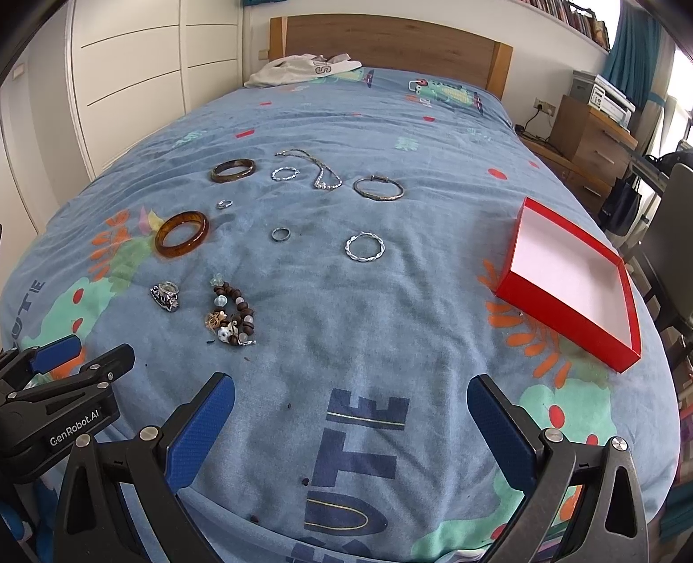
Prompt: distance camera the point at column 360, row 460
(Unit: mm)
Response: 159 millimeters

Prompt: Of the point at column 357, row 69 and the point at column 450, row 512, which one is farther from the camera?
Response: the point at column 357, row 69

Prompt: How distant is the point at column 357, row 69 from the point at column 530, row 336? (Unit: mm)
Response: 1528 millimeters

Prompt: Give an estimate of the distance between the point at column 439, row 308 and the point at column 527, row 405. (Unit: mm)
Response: 120 millimeters

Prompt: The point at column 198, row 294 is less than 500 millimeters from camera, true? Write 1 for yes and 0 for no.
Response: 1

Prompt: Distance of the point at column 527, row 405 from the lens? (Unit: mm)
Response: 177 millimeters

